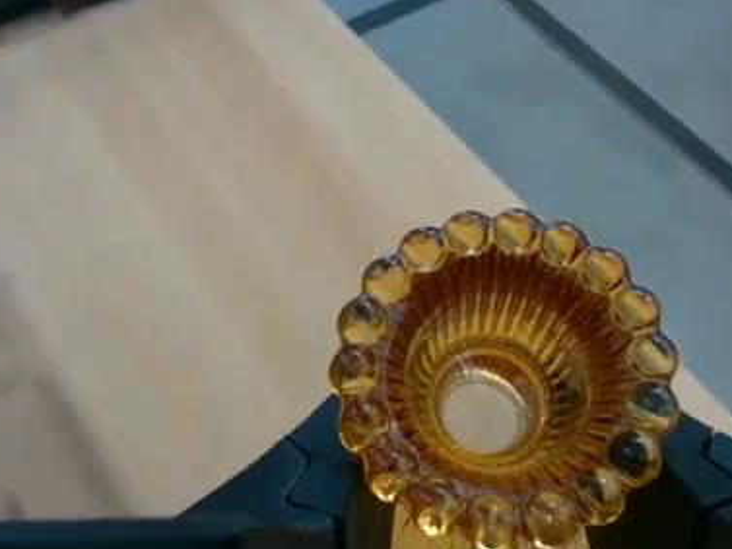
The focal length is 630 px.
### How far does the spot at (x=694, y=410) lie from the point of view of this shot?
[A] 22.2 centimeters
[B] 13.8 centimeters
A

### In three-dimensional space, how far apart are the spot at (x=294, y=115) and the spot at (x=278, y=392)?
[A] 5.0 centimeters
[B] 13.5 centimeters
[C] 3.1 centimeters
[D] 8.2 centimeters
B

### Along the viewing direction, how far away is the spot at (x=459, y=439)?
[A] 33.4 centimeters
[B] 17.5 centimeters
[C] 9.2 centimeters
C

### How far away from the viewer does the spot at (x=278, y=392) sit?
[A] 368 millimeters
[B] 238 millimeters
B

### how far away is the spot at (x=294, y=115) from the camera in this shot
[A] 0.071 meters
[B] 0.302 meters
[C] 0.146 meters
B

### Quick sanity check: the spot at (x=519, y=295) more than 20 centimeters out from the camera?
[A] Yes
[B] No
B

